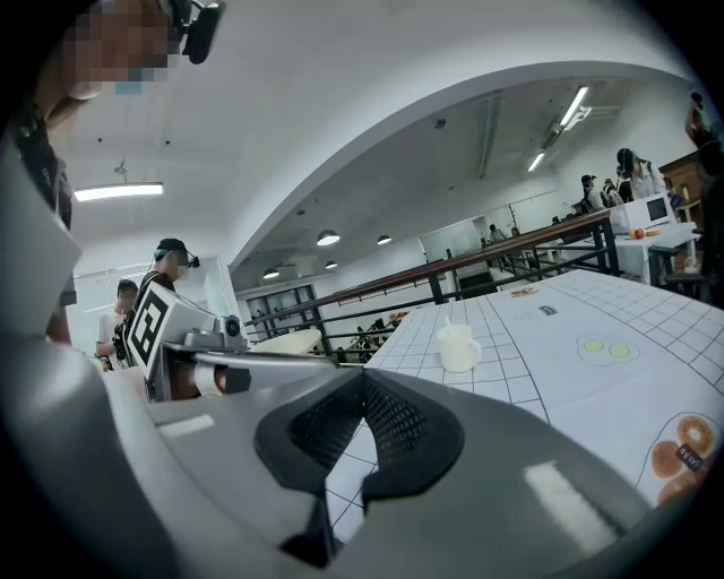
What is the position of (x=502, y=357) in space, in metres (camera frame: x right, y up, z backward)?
(0.319, -0.166, -0.312)

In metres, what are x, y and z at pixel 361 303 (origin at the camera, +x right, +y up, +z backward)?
(-0.118, -0.806, -7.664)

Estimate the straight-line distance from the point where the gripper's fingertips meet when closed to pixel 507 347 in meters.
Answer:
0.443

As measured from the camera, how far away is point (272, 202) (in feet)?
5.733

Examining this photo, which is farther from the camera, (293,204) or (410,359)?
(293,204)

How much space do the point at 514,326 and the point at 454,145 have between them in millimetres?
4656

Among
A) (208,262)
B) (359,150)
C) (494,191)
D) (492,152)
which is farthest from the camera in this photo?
(494,191)

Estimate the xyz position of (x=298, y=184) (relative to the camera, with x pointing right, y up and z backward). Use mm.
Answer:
(-646, 990, -1471)

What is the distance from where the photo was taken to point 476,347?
0.307 m

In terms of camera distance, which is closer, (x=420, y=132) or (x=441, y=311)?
(x=441, y=311)

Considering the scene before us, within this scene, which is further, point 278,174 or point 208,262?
point 208,262

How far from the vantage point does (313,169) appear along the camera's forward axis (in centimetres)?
134.2

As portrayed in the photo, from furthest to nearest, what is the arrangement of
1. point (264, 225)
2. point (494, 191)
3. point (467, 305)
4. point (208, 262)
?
point (494, 191), point (208, 262), point (264, 225), point (467, 305)

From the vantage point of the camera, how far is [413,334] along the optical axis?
0.656 meters

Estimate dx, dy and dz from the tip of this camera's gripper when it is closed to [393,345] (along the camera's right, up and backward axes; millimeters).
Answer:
(115, -170, -507)

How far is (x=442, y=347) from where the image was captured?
35.7cm

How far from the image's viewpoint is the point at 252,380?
0.301ft

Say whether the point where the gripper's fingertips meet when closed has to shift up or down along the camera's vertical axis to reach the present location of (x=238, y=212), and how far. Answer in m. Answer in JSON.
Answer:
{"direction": "up", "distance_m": 1.259}

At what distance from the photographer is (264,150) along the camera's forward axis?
171.0cm

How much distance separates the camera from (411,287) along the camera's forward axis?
22.160 feet

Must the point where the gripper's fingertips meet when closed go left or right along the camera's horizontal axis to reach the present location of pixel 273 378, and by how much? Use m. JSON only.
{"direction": "left", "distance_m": 0.051}

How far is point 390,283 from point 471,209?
232.33 inches

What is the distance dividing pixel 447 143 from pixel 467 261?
390.0 centimetres

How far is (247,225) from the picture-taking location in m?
2.165

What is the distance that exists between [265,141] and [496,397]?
2957 millimetres

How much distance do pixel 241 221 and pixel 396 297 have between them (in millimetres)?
5953

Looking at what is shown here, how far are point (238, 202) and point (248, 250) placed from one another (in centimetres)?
81.1
